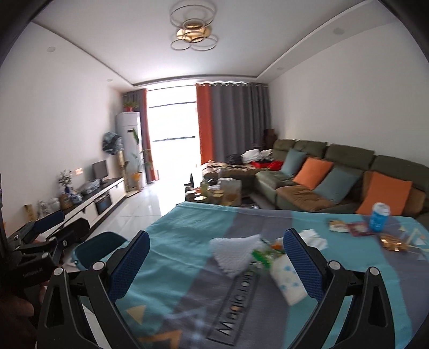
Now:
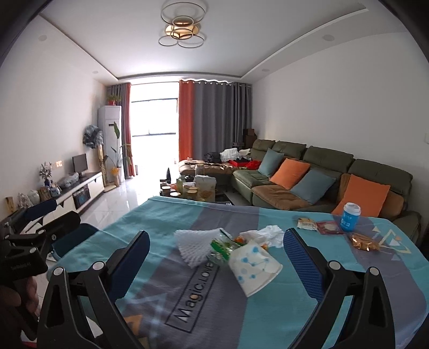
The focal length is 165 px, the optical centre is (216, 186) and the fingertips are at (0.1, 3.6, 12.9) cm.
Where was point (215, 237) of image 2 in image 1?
[255, 246]
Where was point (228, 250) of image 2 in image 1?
[269, 258]
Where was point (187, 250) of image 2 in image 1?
[225, 260]
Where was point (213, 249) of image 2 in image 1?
[253, 258]
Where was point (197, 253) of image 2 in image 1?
[236, 263]
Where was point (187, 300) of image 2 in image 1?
[228, 312]
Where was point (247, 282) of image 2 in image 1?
[291, 290]
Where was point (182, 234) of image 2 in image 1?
[218, 242]
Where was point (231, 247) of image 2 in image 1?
[271, 255]
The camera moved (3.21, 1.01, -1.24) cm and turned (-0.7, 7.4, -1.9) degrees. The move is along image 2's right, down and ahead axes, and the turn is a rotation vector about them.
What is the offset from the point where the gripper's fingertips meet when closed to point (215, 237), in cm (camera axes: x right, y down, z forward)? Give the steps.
Same point in image 1: (255, 246)
Lens distortion: too large to triangulate
Depth ~ 30.9 cm
Right of the camera ~ 0.0 cm
Down from the camera ~ 10.0 cm
Offset = (right, down, depth) - fingertips = (0.0, 10.0, 30.9) - (0.1, 3.6, 12.9) = (-0.1, 6.4, 18.0) cm
If I closed now, would that point be between the fingertips? no
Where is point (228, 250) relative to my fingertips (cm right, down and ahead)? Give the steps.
Same point in image 1: (269, 258)
Lens distortion: too large to triangulate
Depth ~ 26.3 cm
Right of the camera ~ 2.2 cm
Down from the camera ~ 10.8 cm
Offset = (right, down, depth) - fingertips = (2.2, 10.8, 26.3) - (0.1, 3.6, 12.9) = (2.1, 7.2, 13.4) cm
If I closed now, would that point be between the fingertips? no
